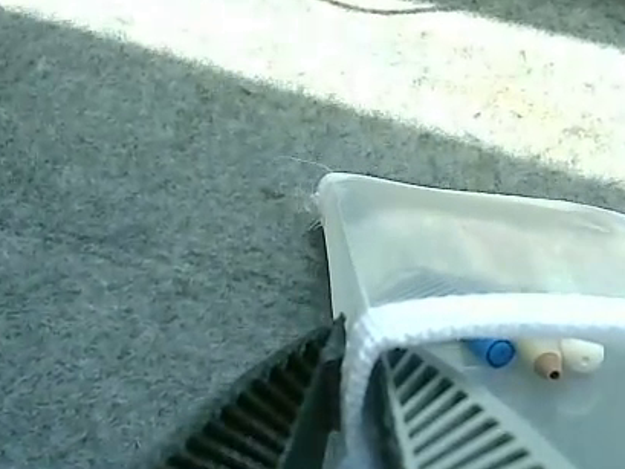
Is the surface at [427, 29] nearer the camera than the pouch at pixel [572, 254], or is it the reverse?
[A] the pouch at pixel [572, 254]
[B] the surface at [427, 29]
[A]
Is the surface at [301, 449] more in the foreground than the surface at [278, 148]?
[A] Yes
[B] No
[A]
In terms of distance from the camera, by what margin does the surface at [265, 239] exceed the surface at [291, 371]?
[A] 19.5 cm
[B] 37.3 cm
[A]
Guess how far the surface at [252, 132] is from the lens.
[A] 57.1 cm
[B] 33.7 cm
[B]
